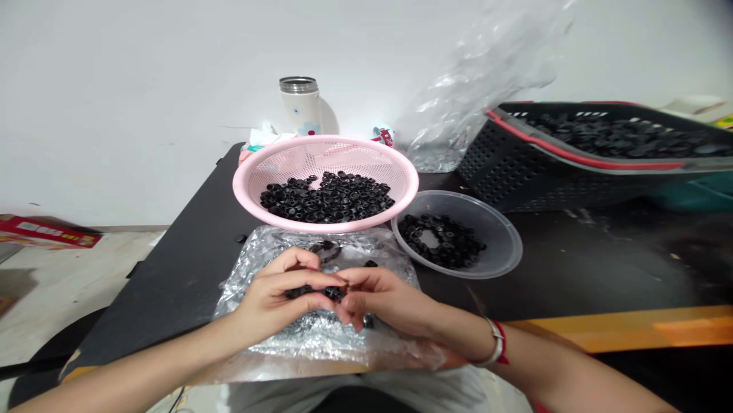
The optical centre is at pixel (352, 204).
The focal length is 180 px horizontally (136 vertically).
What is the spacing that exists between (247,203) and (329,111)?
364 mm

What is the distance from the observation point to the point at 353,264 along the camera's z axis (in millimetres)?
274

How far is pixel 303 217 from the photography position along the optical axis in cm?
27.8

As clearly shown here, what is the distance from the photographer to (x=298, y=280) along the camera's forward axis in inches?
6.52

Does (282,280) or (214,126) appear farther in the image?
(214,126)

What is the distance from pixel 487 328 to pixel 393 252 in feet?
0.474

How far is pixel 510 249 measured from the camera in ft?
0.778

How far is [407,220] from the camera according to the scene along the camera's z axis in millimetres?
316

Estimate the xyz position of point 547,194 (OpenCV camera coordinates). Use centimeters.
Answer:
(32.4, -2.3, 29.9)

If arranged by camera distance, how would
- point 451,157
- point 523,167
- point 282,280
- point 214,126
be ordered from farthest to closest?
1. point 214,126
2. point 451,157
3. point 523,167
4. point 282,280

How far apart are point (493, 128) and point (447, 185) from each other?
161 mm

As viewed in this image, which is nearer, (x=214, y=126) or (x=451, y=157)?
(x=451, y=157)

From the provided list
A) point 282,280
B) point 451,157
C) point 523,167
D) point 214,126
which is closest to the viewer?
point 282,280

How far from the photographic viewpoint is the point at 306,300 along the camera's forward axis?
164 millimetres

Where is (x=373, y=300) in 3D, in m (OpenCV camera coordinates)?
(0.020, 0.120, 0.171)

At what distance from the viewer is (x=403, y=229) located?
30.6 cm

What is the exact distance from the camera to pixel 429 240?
13.00 inches

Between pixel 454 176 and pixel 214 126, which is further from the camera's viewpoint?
pixel 214 126

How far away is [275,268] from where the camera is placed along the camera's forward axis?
183 mm

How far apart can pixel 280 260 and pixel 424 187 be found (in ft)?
1.193

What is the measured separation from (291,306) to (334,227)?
10.7 centimetres

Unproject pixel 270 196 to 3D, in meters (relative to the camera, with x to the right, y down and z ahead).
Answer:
(-0.143, -0.019, 0.312)

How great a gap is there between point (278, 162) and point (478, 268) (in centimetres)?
44.5
